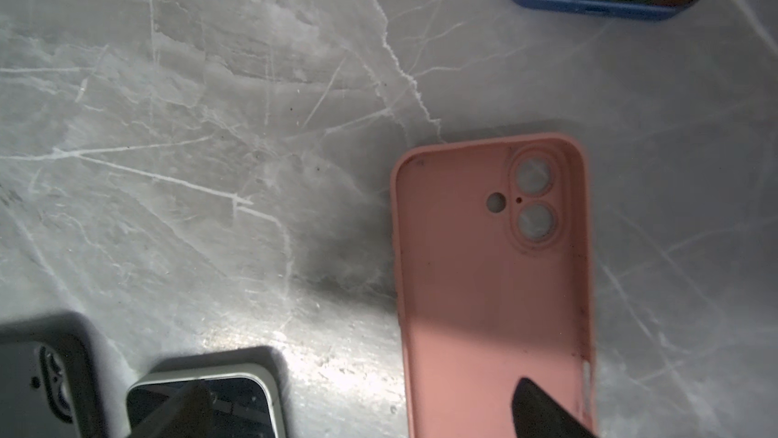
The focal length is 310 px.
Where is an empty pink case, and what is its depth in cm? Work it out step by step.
Position in the image: (492, 286)
Opposite edges: (399, 324), (592, 316)
Span in pixels = sqrt((592 - 399)^2 + (324 - 316)^2) = 193 px
True span: about 7.5 cm
Depth = focal length * true span / span in pixels = 310 * 7.5 / 193 = 12.0 cm
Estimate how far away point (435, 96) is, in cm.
12.9
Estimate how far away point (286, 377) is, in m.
0.144
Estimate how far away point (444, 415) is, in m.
0.135
